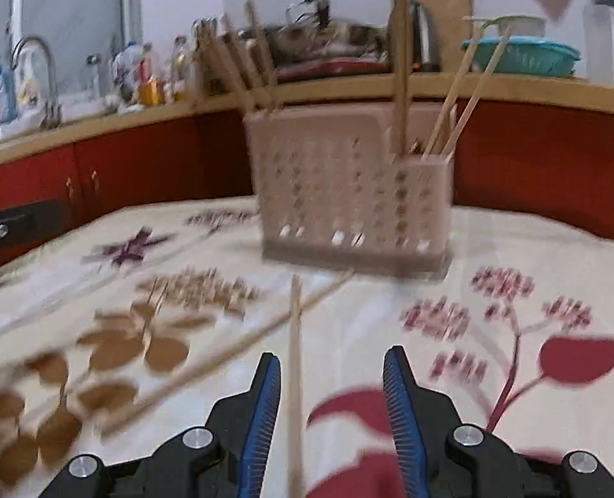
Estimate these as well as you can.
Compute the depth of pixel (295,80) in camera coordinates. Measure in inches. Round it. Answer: around 36 in
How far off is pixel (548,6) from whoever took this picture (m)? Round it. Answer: around 0.78 m
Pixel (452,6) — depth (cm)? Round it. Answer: around 94 cm
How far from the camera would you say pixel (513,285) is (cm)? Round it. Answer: around 30 cm
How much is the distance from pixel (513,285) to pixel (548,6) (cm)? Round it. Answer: around 100 cm
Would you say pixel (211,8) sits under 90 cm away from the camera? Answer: nope
